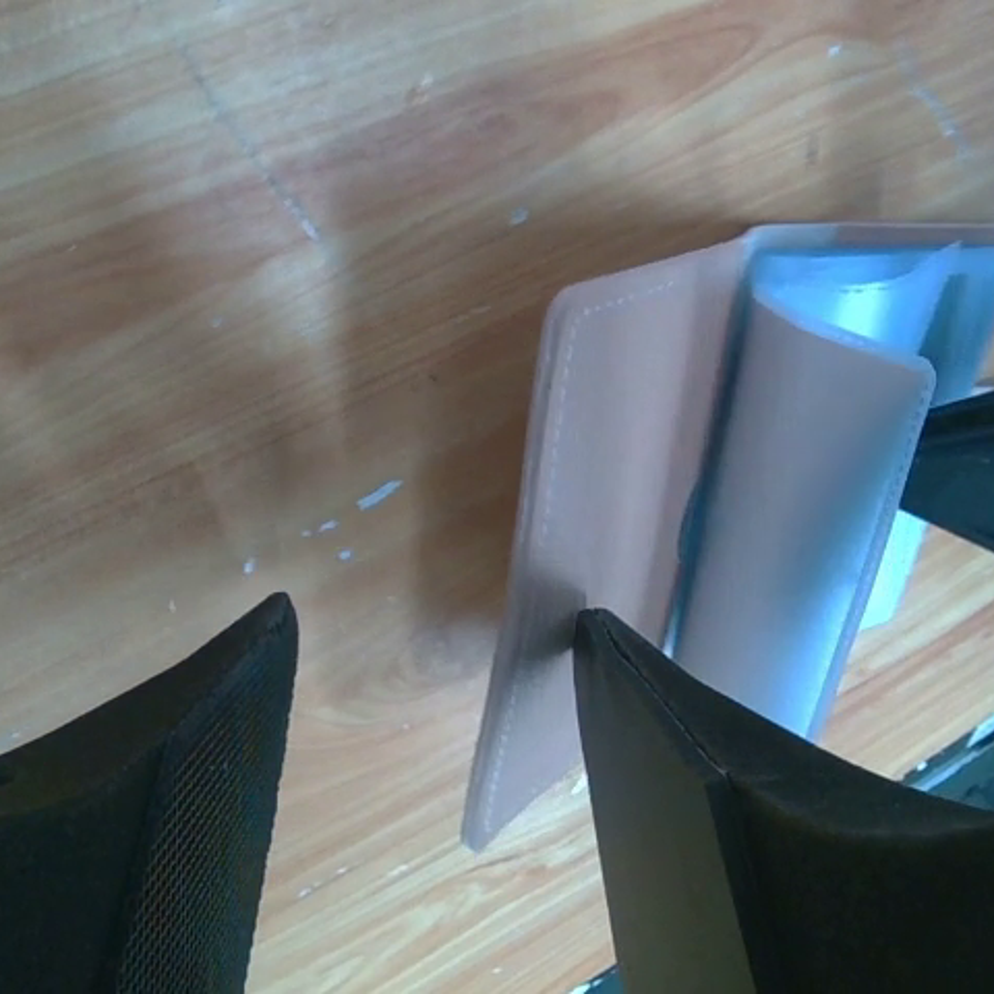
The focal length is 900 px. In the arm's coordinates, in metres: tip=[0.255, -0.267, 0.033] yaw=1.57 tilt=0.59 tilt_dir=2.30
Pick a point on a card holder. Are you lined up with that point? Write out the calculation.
Card holder: at (750, 361)
Where the gripper would land: (378, 546)
Offset right in the picture ≈ 0.071 m
Offset up in the picture ≈ 0.032 m
Picture right, in the arm's axes = (cos(yaw), sin(yaw)) = (cos(1.57), sin(1.57)) = (0.001, 1.000)
Picture up, in the arm's axes = (-sin(yaw), cos(yaw)) = (-1.000, 0.001)
Move = offset right × picture right + offset up × picture up = 0.071 × (0.001, 1.000) + 0.032 × (-1.000, 0.001) = (-0.032, 0.071) m
Target = tip + move = (0.255, -0.267) + (-0.032, 0.071) = (0.223, -0.196) m
Distance to move = √((-0.032)² + 0.071²) = 0.078 m
Lined up (within 0.02 m)? 0.078 ≥ 0.02, so no
